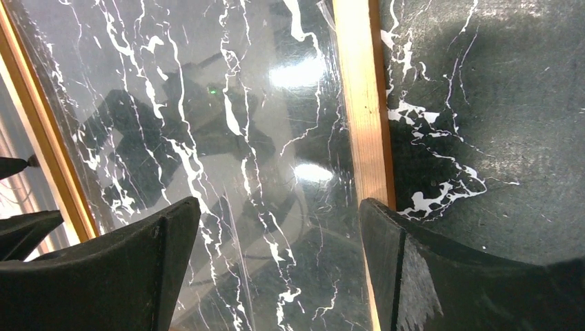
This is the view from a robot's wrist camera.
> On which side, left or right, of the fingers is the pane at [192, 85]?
left
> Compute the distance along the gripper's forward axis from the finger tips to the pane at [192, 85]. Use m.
0.092 m
